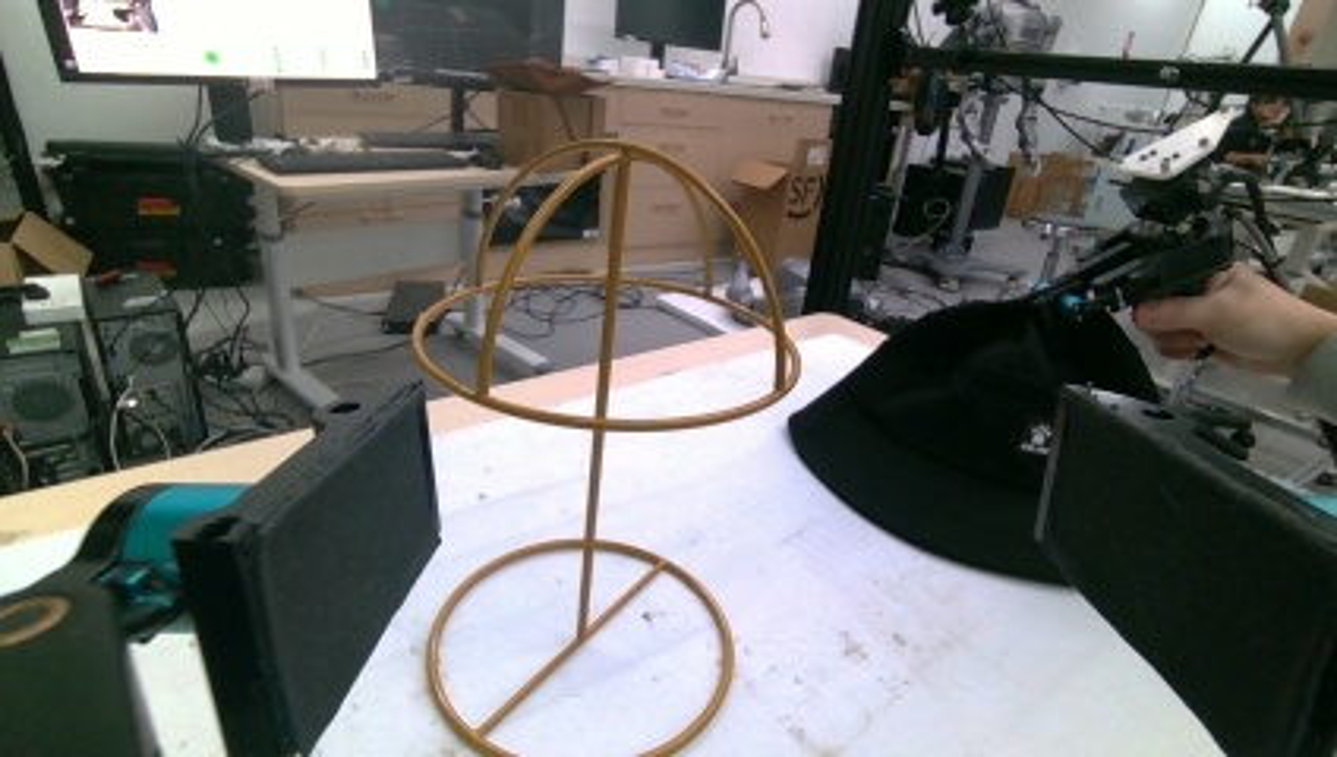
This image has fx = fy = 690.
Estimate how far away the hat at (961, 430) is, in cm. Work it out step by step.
Actual size ≈ 20.1 cm
Opposite edges: (909, 541), (1024, 302)
Apparent size = √((1024 - 909)² + (541 - 302)²) = 265 px
Depth = focal length × actual size / apparent size = 690 × 20.1 / 265 = 52.3 cm
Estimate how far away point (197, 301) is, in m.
2.443
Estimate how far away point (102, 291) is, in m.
1.543
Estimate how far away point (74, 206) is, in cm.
232.9
